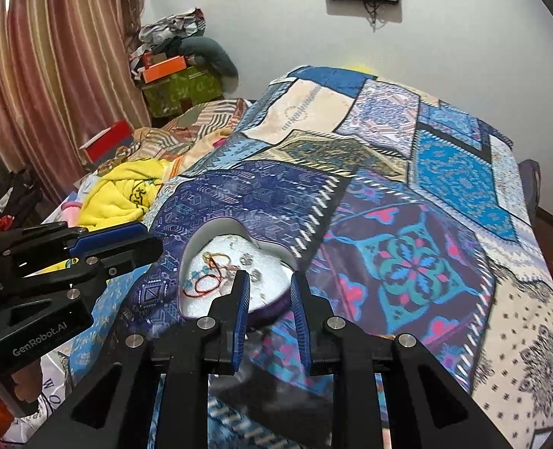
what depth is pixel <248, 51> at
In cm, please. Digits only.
127.6
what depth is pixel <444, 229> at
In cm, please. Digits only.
21.6
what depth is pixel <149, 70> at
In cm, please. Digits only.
108.6
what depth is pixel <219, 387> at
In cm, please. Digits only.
14.2
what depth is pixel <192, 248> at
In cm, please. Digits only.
19.8
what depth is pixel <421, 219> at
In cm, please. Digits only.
22.2
